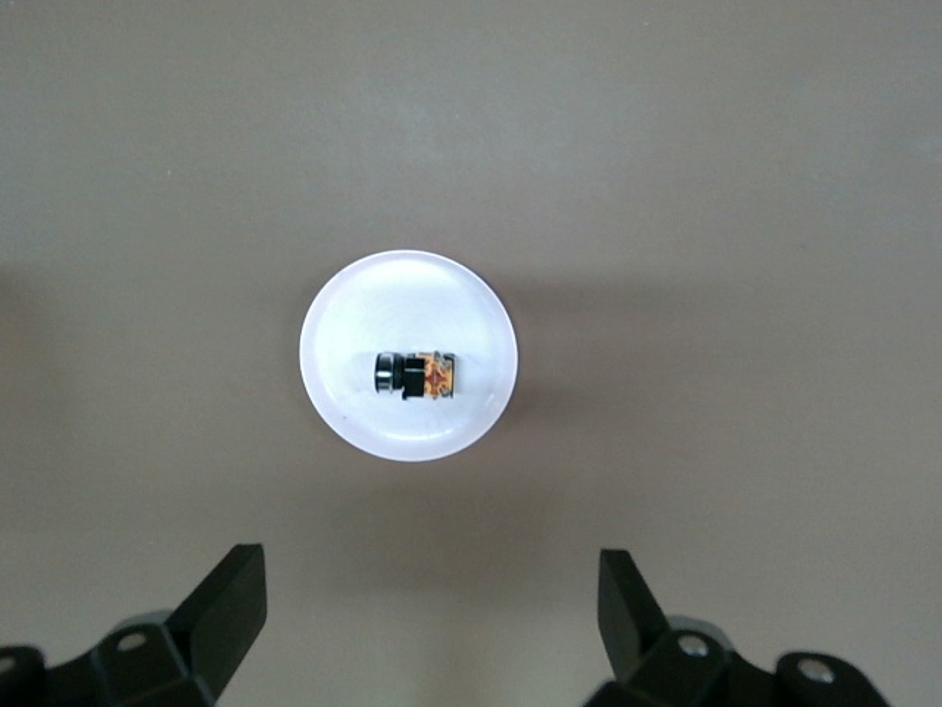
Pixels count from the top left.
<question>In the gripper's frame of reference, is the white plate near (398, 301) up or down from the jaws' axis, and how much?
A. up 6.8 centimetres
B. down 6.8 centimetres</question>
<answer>A</answer>
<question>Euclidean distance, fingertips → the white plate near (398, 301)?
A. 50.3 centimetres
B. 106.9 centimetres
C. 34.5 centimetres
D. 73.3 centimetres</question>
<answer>C</answer>
